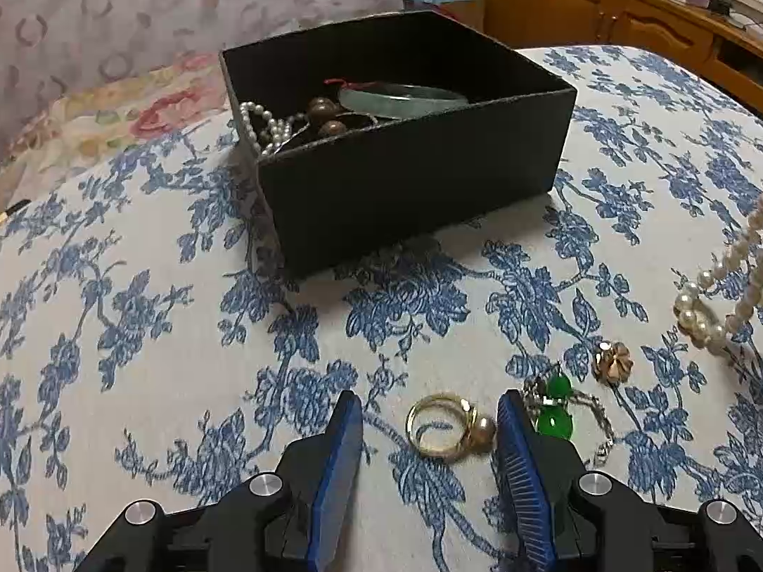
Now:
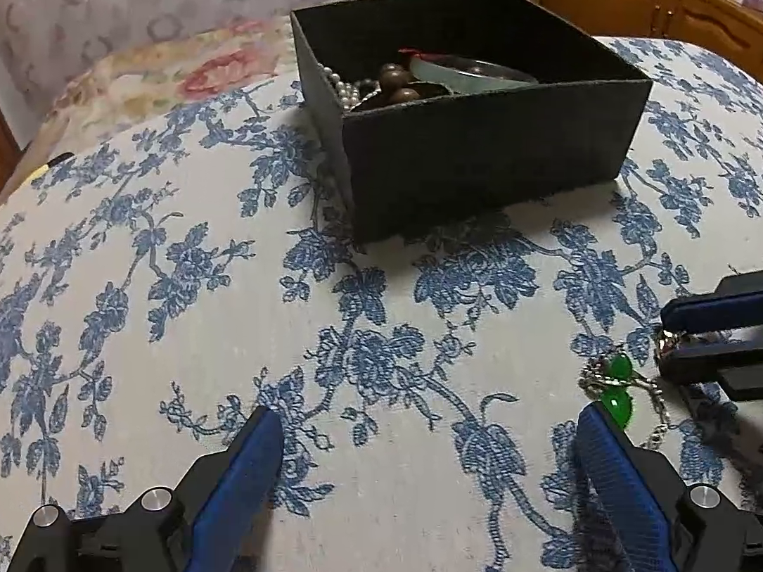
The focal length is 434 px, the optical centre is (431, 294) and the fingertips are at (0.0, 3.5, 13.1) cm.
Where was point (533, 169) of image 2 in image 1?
[462, 191]
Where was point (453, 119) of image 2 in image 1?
[375, 149]
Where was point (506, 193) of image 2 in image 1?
[437, 217]
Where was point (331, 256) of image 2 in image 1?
[265, 296]
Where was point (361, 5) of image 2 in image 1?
[291, 40]
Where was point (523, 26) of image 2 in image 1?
[451, 47]
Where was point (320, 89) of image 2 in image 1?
[243, 131]
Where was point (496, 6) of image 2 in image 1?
[425, 29]
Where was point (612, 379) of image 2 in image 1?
[550, 398]
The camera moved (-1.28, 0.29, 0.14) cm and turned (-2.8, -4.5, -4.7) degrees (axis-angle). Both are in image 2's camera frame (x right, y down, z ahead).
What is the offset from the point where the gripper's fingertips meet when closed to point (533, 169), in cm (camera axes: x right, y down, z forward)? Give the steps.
Match in image 1: (462, 191)
Lens distortion: too large to triangulate
Depth ≈ 16.3 cm
Right of the camera ≈ 4.0 cm
Down from the camera ≈ -4.9 cm
Offset = (right, down, depth) - fingertips = (4.0, -4.9, 16.3) - (0.0, 3.5, 13.1) = (4.0, -8.4, 3.2) cm
If I closed now, would that point be between the fingertips? no
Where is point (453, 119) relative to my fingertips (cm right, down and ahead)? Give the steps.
Match in image 1: (375, 149)
Lens distortion: too large to triangulate
Depth ≈ 12.8 cm
Right of the camera ≈ 0.7 cm
Down from the camera ≈ -5.5 cm
Offset = (right, down, depth) - fingertips = (0.7, -5.5, 12.8) - (0.0, 3.5, 13.1) = (0.7, -9.0, -0.3) cm
If I closed now, would that point be between the fingertips? no
